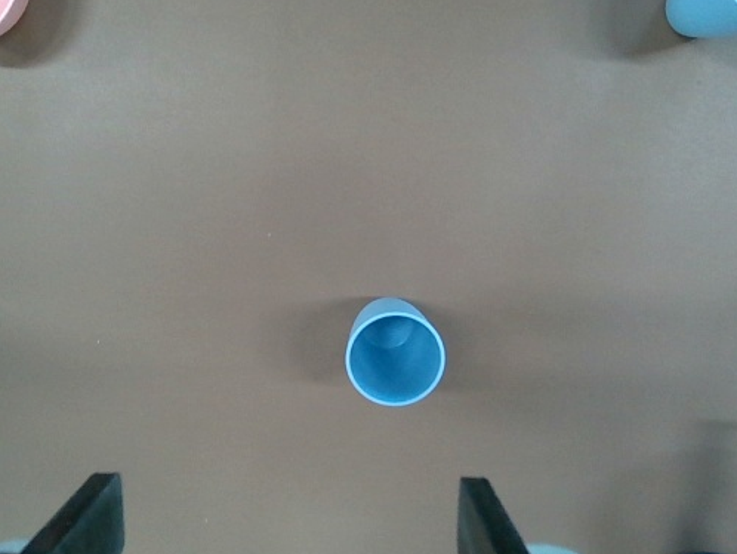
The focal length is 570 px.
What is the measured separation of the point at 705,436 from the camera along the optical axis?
591 mm

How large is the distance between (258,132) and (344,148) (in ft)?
0.26

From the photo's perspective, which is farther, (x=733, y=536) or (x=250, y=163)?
(x=733, y=536)

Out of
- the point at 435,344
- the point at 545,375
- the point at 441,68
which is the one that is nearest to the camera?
the point at 435,344

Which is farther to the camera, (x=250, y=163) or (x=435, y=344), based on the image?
(x=250, y=163)

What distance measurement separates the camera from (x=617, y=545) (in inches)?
24.14

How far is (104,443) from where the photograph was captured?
57.2cm

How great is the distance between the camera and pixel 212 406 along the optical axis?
56.7 centimetres

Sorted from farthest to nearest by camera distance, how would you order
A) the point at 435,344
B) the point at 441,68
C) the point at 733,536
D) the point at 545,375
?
the point at 733,536 → the point at 545,375 → the point at 441,68 → the point at 435,344

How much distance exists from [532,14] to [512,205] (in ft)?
0.54

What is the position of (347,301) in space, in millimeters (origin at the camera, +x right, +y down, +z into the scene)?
(-21, 24, 550)

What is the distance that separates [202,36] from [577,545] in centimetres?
62.8

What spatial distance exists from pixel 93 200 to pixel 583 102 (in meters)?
0.46

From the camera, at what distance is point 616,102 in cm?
52.3

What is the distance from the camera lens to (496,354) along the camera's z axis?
1.857 ft

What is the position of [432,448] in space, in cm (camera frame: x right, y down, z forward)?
(6.5, 17.4, 58.4)

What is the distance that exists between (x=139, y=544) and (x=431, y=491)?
31.8cm

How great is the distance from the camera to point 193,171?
521mm

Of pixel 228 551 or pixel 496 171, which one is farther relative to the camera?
pixel 228 551

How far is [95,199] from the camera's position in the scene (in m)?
0.52

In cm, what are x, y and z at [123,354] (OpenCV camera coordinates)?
(-24.4, 7.7, 55.3)

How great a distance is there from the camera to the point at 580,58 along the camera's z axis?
1.687 feet

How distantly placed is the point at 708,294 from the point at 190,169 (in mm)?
502
